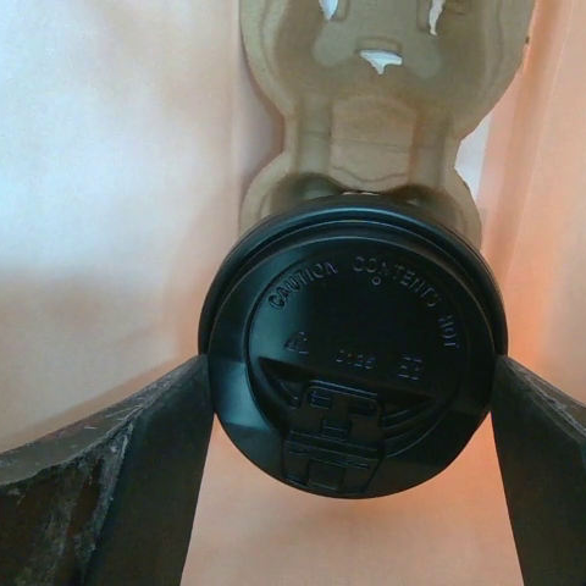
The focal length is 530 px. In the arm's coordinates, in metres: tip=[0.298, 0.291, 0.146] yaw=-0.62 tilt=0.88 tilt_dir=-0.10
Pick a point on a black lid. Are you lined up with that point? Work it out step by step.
Black lid: pixel (354, 330)
Going straight down, the gripper lands at: (353, 369)
Offset right in the image ≈ -0.002 m
Offset up in the image ≈ 0.015 m
Image right, in the arm's axes = (cos(yaw), sin(yaw)) = (cos(-0.62), sin(-0.62)) = (0.814, -0.581)
Image up, in the arm's axes = (-sin(yaw), cos(yaw)) = (0.581, 0.814)
Move = offset right × image right + offset up × image up = -0.002 × (0.814, -0.581) + 0.015 × (0.581, 0.814) = (0.007, 0.013) m
Target = tip + move = (0.298, 0.291) + (0.007, 0.013) = (0.305, 0.304) m
Length of the move = √(0.007² + 0.013²) = 0.015 m
Lined up (within 0.02 m)? 0.015 < 0.02, so yes
